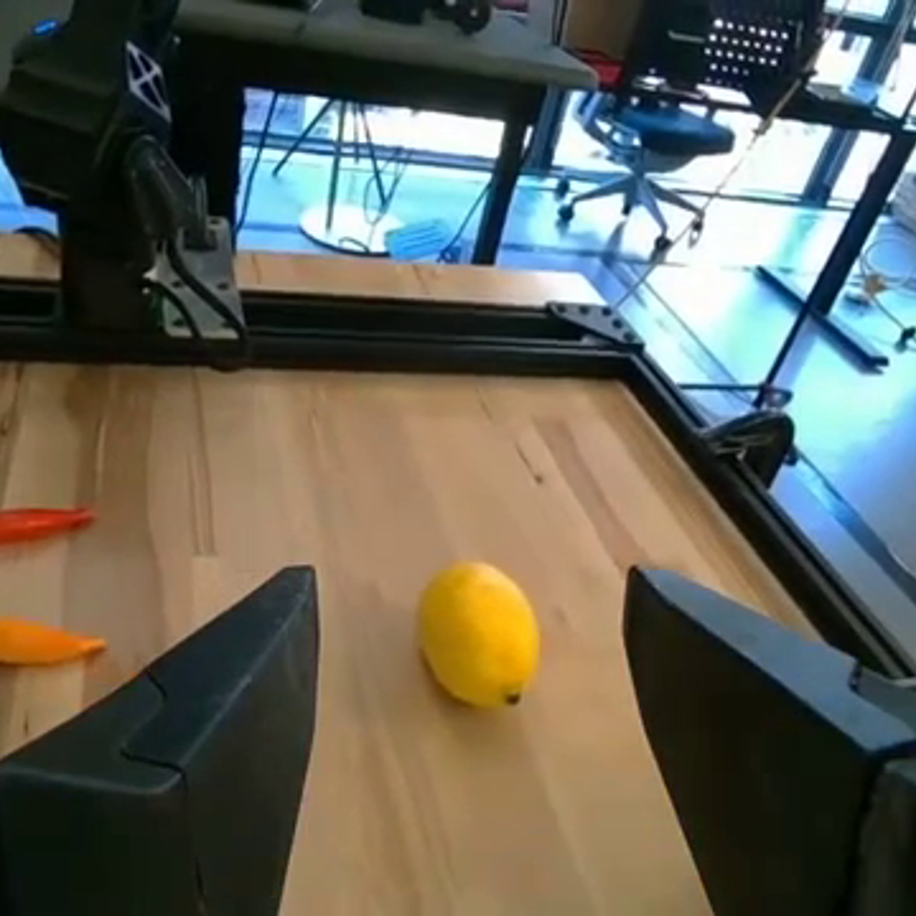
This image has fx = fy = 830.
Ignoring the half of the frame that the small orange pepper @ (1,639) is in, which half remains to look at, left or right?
right
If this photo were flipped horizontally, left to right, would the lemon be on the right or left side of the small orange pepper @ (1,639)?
left
